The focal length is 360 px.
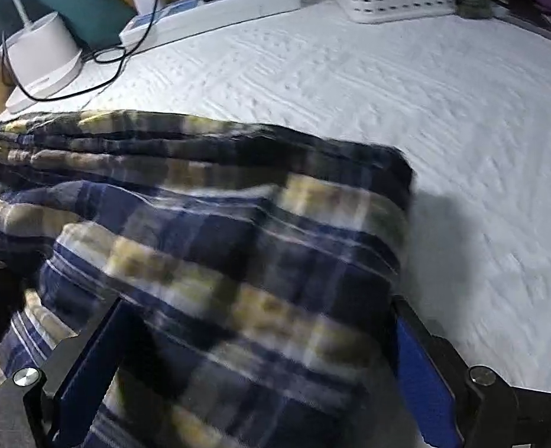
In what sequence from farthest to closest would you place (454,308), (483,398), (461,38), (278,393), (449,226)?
(461,38) > (449,226) > (454,308) > (278,393) > (483,398)

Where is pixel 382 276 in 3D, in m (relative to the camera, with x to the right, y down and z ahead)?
(0.034, 0.017, 0.110)

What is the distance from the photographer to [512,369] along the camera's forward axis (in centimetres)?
10.0

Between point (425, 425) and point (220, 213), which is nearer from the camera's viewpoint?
point (425, 425)

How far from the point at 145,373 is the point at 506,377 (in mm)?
123

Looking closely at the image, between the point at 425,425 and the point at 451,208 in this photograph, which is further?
the point at 451,208

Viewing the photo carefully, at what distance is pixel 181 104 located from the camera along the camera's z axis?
0.803ft

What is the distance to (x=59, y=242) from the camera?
0.437 feet

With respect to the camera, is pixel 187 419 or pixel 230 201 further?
pixel 230 201

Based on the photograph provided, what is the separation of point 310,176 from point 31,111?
0.354 m

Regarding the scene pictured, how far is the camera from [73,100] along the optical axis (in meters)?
0.303

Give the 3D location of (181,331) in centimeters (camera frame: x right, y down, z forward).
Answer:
(-3.0, 3.5, 11.1)

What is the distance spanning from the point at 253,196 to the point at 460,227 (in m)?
0.087

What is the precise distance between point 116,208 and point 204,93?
144 mm

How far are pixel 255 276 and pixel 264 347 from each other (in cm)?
2.3

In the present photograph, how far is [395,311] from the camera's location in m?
0.107

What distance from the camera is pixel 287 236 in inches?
4.75

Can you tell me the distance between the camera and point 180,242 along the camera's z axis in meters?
0.121

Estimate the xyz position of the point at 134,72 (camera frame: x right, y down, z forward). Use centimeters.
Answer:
(-13.2, -14.2, 30.4)

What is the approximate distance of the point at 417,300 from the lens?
12.6cm

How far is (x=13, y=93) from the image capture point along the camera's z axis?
34.6cm

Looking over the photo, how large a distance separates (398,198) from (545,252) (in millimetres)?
72

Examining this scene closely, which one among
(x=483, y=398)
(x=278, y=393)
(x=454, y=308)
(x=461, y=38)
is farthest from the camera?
(x=461, y=38)
